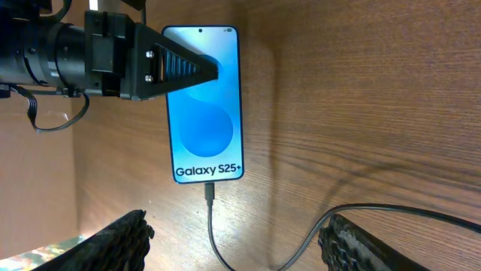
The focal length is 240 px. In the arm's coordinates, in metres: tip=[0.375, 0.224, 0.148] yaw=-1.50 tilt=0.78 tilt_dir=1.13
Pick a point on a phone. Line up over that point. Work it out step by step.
Phone: at (204, 105)
Spot straight below the gripper: (357, 164)
Offset right in the picture ≈ -0.127 m
Offset up in the picture ≈ 0.052 m
Picture right, in the arm's axes = (cos(yaw), sin(yaw)) = (cos(-1.50), sin(-1.50)) = (0.071, -0.997)
Picture up, in the arm's axes = (-sin(yaw), cos(yaw)) = (0.997, 0.071)
Move = offset right × picture right + offset up × picture up = -0.127 × (0.071, -0.997) + 0.052 × (0.997, 0.071) = (0.043, 0.130) m
New position = tip + move = (0.375, 0.224) + (0.043, 0.130) = (0.418, 0.354) m
Length of the move = √(0.043² + 0.130²) = 0.137 m
Lined up before moving (within 0.02 m)? 0.137 ≥ 0.02, so no
